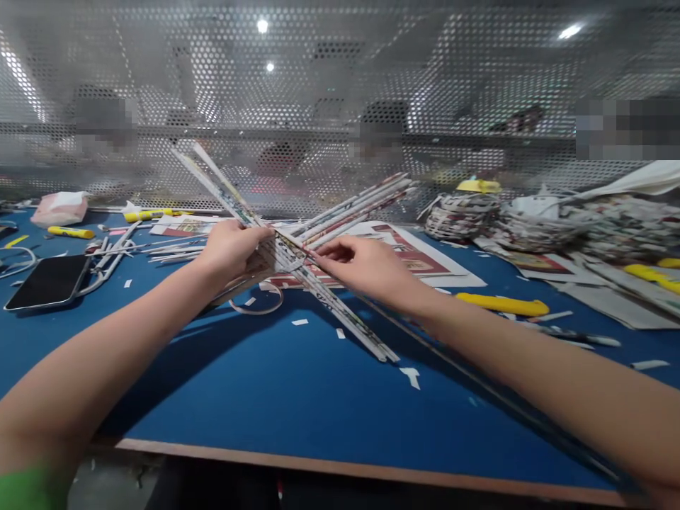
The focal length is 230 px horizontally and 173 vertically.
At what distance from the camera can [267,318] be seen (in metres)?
0.31

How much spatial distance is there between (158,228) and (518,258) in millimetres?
832

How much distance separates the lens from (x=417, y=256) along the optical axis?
58.2cm

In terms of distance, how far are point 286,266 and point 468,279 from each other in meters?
0.39

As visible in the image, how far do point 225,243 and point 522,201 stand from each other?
724mm

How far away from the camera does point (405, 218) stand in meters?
0.83

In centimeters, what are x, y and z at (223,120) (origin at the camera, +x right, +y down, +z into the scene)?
(-173.6, -278.4, 316.0)

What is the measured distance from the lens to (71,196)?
0.38m

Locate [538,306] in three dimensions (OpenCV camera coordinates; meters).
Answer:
(0.286, 0.105, 0.484)

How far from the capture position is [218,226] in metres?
0.23

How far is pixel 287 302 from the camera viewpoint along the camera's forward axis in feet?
1.15

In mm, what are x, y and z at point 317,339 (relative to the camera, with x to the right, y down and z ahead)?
(-30, 142, 302)

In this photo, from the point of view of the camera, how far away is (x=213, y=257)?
0.624 feet

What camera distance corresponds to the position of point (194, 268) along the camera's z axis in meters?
0.18

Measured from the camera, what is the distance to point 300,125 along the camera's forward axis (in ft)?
13.49

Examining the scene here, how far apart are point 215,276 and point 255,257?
77 mm
